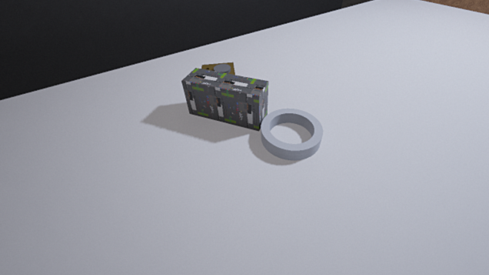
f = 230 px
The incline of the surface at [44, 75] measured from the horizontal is 90 degrees.
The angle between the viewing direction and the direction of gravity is 44 degrees.
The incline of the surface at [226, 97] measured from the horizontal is 90 degrees.
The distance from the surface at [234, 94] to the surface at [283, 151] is 5 in.
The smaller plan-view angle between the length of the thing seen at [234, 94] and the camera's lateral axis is 22 degrees.
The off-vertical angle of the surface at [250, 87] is 90 degrees.
